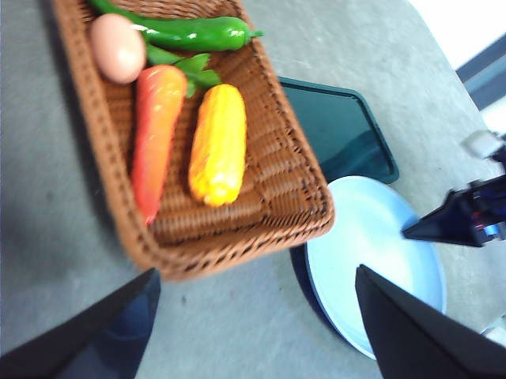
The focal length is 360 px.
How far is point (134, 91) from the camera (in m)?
0.338
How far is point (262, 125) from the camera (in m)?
0.374
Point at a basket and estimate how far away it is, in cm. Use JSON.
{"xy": [96, 127], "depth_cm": 23.8}
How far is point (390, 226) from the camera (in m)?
0.484
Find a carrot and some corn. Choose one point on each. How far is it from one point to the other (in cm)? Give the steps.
Carrot: pixel (154, 130), depth: about 29.0 cm
Corn: pixel (217, 144), depth: about 30.1 cm
Difference in the image plane: about 5.1 cm
Depth difference = 30.1 - 29.0 = 1.1 cm
Distance = sqrt(difference in the image plane^2 + depth difference^2) = sqrt(5.1^2 + 1.1^2) = 5.2 cm
